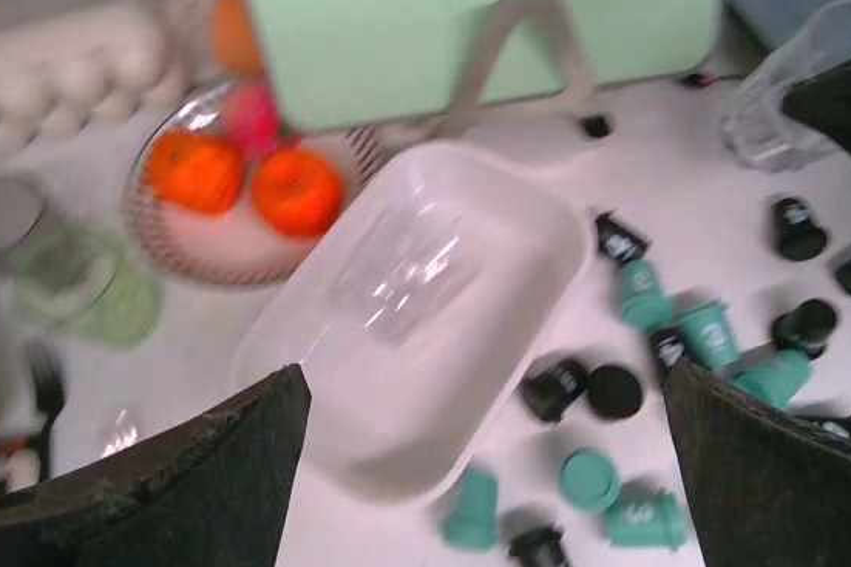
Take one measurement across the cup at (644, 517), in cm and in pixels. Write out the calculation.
Actual span: about 2.7 cm
Edges: (644, 498), (644, 546)
Span in the image = 546 - 498 = 48 px
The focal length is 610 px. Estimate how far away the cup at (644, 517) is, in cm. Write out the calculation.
Distance = focal length * actual span / span in the image = 610 * 2.7 / 48 = 34.3 cm
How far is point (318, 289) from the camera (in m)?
0.431
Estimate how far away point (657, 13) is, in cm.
44.4
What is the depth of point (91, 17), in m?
0.466
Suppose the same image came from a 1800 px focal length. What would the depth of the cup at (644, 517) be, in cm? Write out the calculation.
Distance = focal length * actual span / span in the image = 1800 * 2.7 / 48 = 101.2 cm
